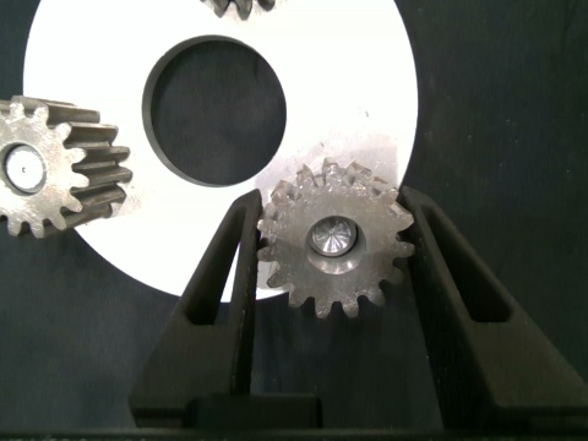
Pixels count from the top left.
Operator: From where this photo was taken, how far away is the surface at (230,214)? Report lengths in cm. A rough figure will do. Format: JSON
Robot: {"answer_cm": 11}
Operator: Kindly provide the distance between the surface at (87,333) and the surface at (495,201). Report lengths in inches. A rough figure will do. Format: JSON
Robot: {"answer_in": 7}
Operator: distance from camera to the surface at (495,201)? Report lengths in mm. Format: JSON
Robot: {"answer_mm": 141}
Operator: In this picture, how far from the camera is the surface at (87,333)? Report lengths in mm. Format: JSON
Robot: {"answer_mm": 166}
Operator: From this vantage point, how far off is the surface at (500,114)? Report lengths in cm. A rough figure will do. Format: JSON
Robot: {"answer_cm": 14}
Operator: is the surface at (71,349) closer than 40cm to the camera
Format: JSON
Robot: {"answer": true}
